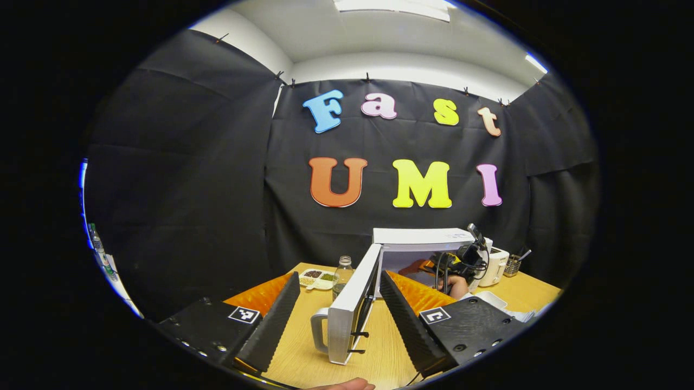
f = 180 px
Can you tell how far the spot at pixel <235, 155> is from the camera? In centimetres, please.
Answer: About 67.7 cm
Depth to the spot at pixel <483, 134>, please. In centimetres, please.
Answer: About 77.9 cm
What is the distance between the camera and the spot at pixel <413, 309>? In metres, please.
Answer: About 0.080 m
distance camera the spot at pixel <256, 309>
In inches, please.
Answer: About 3.0 in
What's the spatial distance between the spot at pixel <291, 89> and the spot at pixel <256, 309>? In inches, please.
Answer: About 53.8 in
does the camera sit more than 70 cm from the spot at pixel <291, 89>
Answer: Yes
